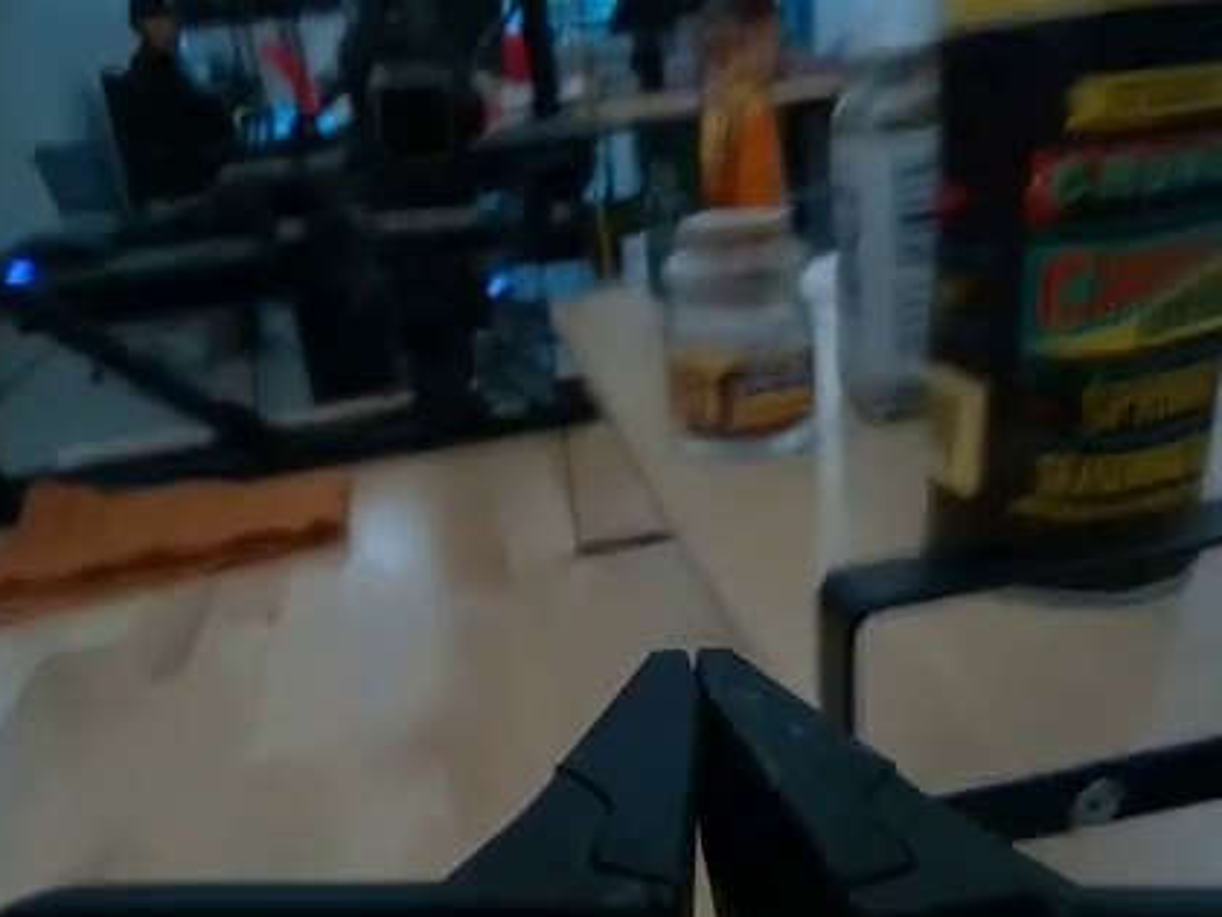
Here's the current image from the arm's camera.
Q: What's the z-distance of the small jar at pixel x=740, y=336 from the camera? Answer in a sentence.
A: The small jar at pixel x=740, y=336 is at a depth of 24.5 cm.
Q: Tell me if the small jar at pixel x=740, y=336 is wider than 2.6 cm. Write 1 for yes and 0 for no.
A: 1
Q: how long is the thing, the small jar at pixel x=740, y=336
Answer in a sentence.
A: Tip to tip, the small jar at pixel x=740, y=336 measures about 6.5 cm.
